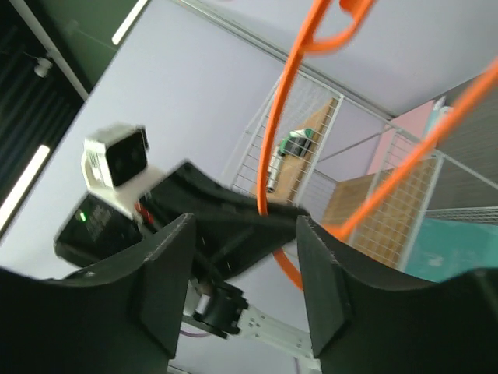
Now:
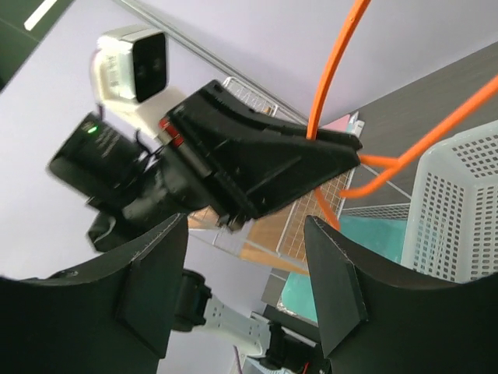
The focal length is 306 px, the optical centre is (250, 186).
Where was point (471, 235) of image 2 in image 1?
out of view
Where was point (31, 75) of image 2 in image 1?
[110, 83]
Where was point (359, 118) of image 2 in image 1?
[446, 103]
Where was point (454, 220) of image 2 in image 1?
out of view
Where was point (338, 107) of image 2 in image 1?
[422, 91]
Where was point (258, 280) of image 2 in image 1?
hidden
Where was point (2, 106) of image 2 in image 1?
[88, 113]
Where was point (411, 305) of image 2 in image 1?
on the gripper
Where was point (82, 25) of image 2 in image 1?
[152, 32]
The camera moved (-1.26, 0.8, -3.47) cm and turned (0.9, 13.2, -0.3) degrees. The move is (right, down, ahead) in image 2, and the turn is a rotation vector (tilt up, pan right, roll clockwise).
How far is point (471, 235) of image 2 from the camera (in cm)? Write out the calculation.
Same point in image 1: out of view, so can't triangulate
Depth: about 51.6 cm
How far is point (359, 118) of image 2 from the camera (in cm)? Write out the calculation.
Same point in image 1: (446, 103)
Lens distortion: small
Without the rotation = (446, 103) rotated by (-0.9, -13.2, 0.3) degrees = (358, 117)
Parallax in x = 358 - 359 = -1 px, too small to triangulate
Depth: about 100.9 cm
